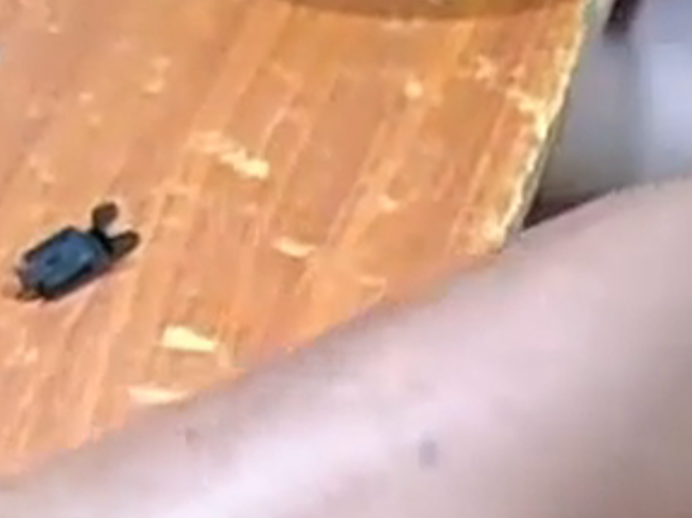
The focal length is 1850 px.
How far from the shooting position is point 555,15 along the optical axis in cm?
51.1

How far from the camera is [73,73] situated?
48.6cm

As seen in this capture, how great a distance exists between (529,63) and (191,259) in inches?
4.40

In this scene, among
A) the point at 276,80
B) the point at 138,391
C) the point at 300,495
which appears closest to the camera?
the point at 300,495

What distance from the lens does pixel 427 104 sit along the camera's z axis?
19.21 inches

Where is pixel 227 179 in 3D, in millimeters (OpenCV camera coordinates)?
(-30, -20, 469)

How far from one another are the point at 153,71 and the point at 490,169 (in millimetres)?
92

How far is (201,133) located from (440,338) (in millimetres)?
141

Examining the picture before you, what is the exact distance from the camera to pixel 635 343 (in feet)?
1.14

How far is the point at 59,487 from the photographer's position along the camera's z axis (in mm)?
350

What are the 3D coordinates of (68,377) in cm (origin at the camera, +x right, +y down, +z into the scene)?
(-6.5, 2.8, 43.1)

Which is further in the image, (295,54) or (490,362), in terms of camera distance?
(295,54)

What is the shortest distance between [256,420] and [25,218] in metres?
0.13

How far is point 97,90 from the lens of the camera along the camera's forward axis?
48.3 cm

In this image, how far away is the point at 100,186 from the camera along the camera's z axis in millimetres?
464

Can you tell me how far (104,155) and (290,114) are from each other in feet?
0.17

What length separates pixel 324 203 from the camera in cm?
46.9

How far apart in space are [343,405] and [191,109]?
0.15 metres

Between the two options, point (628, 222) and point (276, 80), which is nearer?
point (628, 222)

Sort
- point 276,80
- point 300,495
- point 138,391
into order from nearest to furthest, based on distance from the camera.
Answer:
point 300,495 → point 138,391 → point 276,80

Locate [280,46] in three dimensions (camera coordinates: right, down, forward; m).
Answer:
(-0.018, -0.057, 0.500)

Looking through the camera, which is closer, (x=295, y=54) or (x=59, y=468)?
(x=59, y=468)

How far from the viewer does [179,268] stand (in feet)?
1.48
